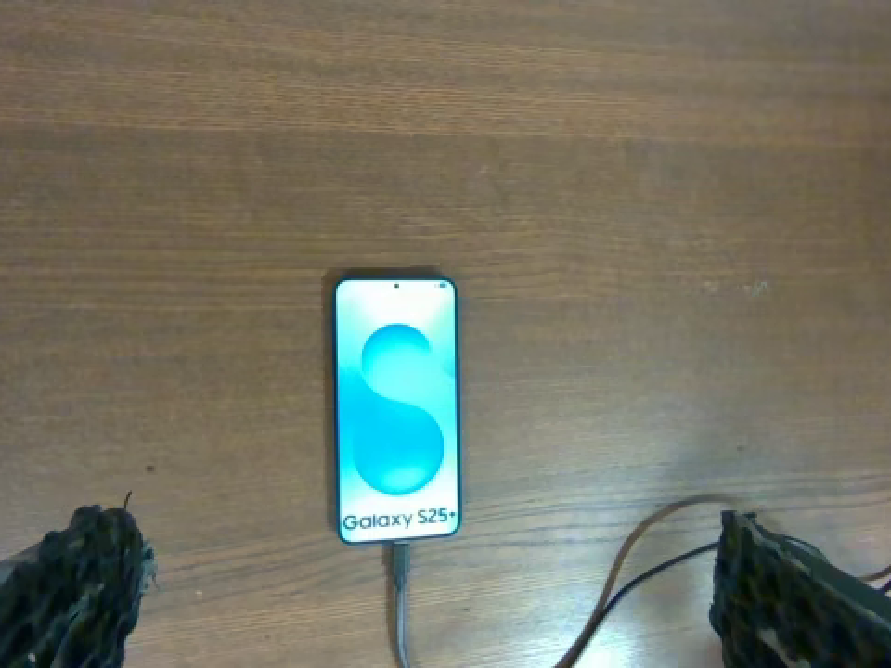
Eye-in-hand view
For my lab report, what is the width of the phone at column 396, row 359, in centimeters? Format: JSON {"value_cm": 7.4}
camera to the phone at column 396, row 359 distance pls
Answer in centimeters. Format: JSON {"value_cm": 36.2}
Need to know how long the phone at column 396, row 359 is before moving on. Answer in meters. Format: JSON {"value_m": 0.156}
